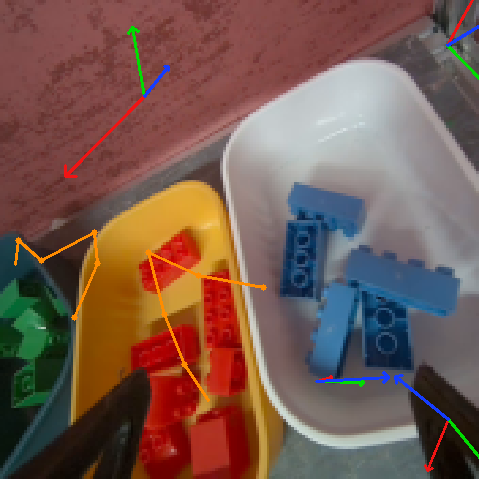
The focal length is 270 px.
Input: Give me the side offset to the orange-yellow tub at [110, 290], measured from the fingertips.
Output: From here, 169 millimeters to the left.
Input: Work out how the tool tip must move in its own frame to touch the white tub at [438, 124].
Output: Should be 110 millimeters to the right, 67 millimeters up and 128 millimeters forward.
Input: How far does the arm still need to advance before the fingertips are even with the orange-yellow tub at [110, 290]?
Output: 163 millimeters along the approach axis.
